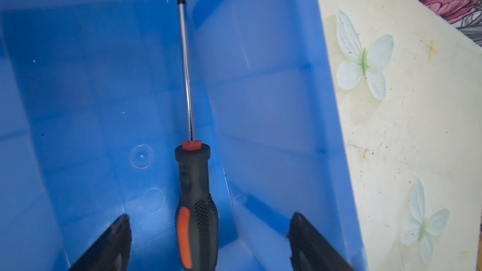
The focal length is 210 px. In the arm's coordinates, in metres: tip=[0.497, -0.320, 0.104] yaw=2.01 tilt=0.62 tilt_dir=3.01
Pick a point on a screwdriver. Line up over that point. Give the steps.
Screwdriver: at (193, 166)
Where the gripper would land: (186, 198)
Gap right in the picture: about 0.004 m
Gap up in the picture: about 0.019 m
Picture right, in the arm's axes = (cos(yaw), sin(yaw)) = (cos(2.01), sin(2.01)) = (-0.425, 0.905)
Picture up, in the arm's axes = (-sin(yaw), cos(yaw)) = (-0.905, -0.425)
Move = gap right * picture right + gap up * picture up = 0.004 * (-0.425, 0.905) + 0.019 * (-0.905, -0.425) = (-0.019, -0.004) m
New position = tip + move = (0.497, -0.320) + (-0.019, -0.004) = (0.478, -0.324) m
Distance to move = sqrt((-0.019)^2 + (-0.004)^2) = 0.019 m
Lined up already (within 0.02 m)? 0.019 < 0.02, so yes
